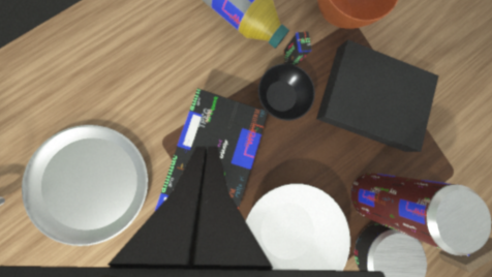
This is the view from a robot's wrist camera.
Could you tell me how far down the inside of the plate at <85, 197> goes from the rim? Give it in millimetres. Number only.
9

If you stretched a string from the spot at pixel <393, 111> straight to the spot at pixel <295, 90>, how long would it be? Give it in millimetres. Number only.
142

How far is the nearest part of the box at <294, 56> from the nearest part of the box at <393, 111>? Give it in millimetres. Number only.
54

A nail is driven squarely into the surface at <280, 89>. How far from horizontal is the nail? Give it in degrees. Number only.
90

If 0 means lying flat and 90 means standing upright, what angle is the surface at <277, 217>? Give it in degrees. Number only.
0

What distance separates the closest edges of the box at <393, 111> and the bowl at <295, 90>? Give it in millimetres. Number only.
21

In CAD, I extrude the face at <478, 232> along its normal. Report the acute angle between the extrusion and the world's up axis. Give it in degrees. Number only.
0

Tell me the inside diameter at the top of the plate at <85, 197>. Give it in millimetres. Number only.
150

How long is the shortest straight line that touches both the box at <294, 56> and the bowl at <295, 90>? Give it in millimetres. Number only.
6

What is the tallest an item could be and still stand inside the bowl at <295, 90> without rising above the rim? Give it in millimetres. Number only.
23

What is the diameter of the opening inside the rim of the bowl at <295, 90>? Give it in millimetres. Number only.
78

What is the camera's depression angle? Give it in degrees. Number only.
80

